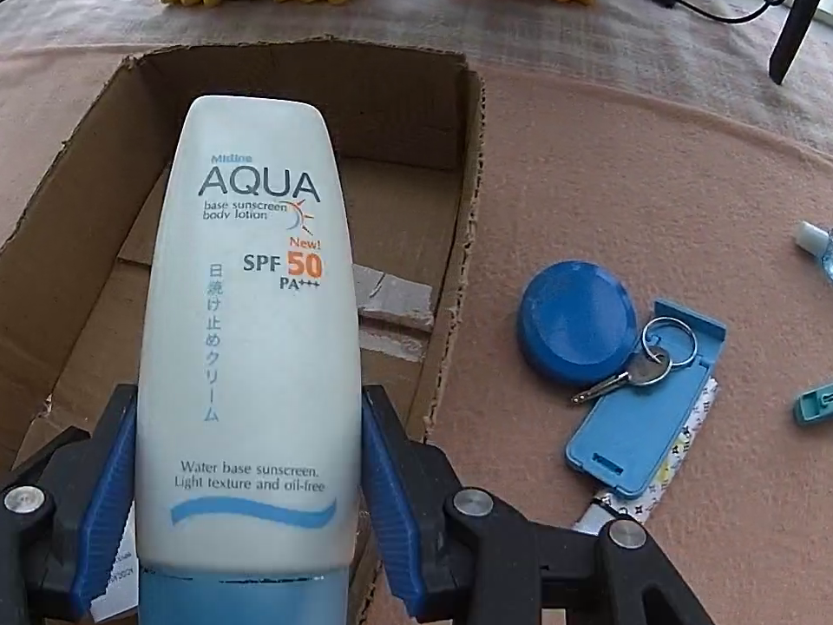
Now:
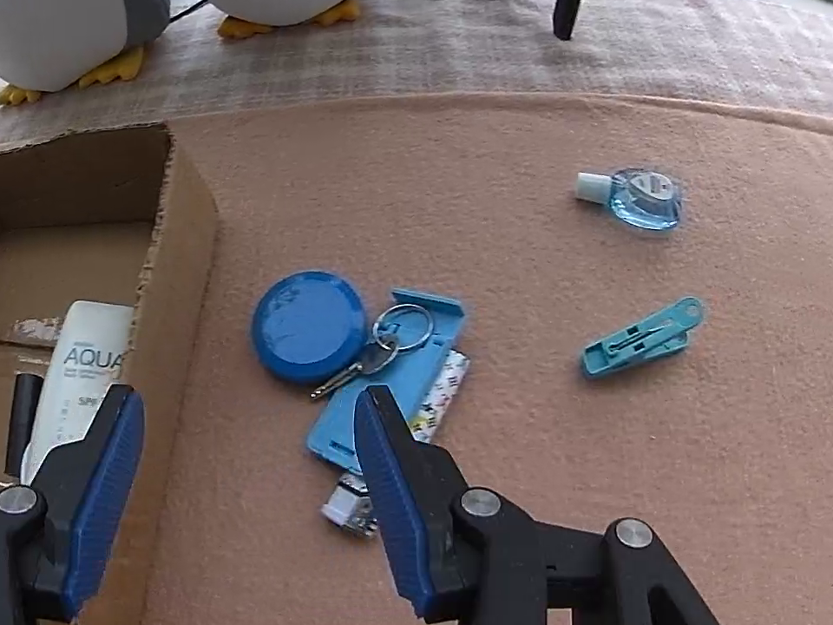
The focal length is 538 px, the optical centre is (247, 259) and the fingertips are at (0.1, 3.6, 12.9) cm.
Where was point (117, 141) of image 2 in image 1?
[388, 60]
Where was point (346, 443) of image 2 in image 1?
[611, 457]
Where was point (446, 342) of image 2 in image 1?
[710, 365]
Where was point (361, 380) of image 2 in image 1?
[628, 391]
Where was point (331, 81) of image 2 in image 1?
[572, 60]
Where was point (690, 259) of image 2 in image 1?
out of view
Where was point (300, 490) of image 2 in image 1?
[549, 503]
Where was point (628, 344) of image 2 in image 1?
out of view
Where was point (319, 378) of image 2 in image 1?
[588, 381]
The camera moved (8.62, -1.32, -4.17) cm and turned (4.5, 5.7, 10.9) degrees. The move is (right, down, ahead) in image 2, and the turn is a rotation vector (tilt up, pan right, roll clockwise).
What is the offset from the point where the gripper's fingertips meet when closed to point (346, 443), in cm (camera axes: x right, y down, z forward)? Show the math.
Same point in image 1: (611, 457)
Lens distortion: too large to triangulate
Depth ≈ 19.5 cm
Right of the camera ≈ 3.8 cm
Down from the camera ≈ 7.0 cm
From the fingertips = (right, down, depth) − fingertips = (3.8, 7.0, 19.5) − (0.1, 3.6, 12.9) = (3.7, 3.4, 6.6) cm
Would the fingertips close on that exact spot? no
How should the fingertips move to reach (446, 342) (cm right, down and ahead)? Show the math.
Same point in image 1: (710, 365)
Lens distortion: too large to triangulate
Depth ≈ 19.7 cm
Right of the camera ≈ 7.7 cm
Down from the camera ≈ 3.2 cm
From the fingertips = (right, down, depth) − fingertips = (7.7, 3.2, 19.7) − (0.1, 3.6, 12.9) = (7.6, -0.4, 6.8) cm
Would the fingertips close on that exact spot? no
